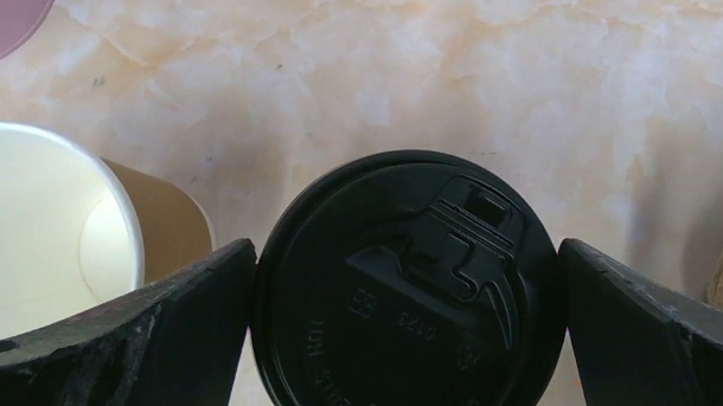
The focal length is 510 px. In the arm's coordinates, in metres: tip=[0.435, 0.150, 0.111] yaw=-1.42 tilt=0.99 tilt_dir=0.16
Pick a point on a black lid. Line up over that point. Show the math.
Black lid: at (408, 321)
Going straight down, the gripper lands at: (407, 250)
Offset right in the picture ≈ 0.001 m
Offset up in the picture ≈ -0.017 m
Picture right, in the arm's axes = (cos(yaw), sin(yaw)) = (cos(-1.42), sin(-1.42)) = (0.150, -0.989)
Picture up, in the arm's axes = (-sin(yaw), cos(yaw)) = (0.989, 0.150)
Move = offset right × picture right + offset up × picture up = 0.001 × (0.150, -0.989) + (-0.017) × (0.989, 0.150) = (-0.017, -0.004) m
Goal = tip + move = (0.435, 0.150) + (-0.017, -0.004) = (0.418, 0.146) m
Length of the move = √((-0.017)² + (-0.004)²) = 0.017 m
Lined up already (within 0.02 m)? 0.017 < 0.02, so yes
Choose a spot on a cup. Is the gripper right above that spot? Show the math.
Cup: at (52, 229)
Going straight down, the gripper lands at: (407, 250)
Offset right in the picture ≈ -0.153 m
Offset up in the picture ≈ 0.007 m
Picture right, in the arm's axes = (cos(yaw), sin(yaw)) = (cos(-1.42), sin(-1.42)) = (0.150, -0.989)
Picture up, in the arm's axes = (-sin(yaw), cos(yaw)) = (0.989, 0.150)
Move = offset right × picture right + offset up × picture up = -0.153 × (0.150, -0.989) + 0.007 × (0.989, 0.150) = (-0.016, 0.152) m
Goal = tip + move = (0.435, 0.150) + (-0.016, 0.152) = (0.419, 0.302) m
Length of the move = √((-0.016)² + 0.152²) = 0.153 m
Lined up (within 0.02 m)? 0.153 ≥ 0.02, so no
